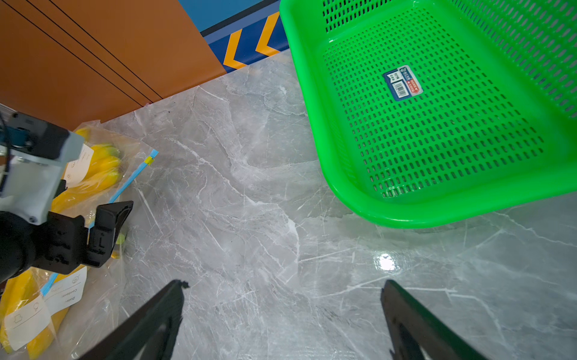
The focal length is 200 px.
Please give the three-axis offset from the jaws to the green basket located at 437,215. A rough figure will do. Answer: right by 0.11 meters; up by 0.00 meters; forward by 0.05 meters
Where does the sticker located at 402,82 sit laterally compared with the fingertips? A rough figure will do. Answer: right by 0.17 meters
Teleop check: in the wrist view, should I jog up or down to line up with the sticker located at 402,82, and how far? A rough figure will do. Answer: up by 0.07 meters
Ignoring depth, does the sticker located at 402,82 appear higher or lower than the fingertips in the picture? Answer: higher
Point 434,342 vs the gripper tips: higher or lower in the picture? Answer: lower
